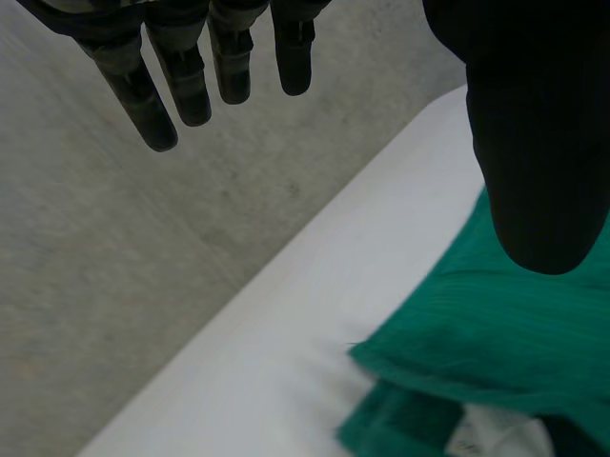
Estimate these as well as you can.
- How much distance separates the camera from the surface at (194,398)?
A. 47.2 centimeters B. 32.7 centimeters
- A
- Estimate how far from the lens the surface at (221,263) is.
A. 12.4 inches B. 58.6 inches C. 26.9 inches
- C
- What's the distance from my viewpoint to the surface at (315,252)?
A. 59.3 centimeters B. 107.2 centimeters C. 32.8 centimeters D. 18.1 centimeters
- A
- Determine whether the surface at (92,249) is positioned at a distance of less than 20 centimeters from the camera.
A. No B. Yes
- A
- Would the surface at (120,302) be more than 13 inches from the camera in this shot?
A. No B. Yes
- B
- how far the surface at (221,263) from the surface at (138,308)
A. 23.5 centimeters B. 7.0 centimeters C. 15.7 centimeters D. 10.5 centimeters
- C
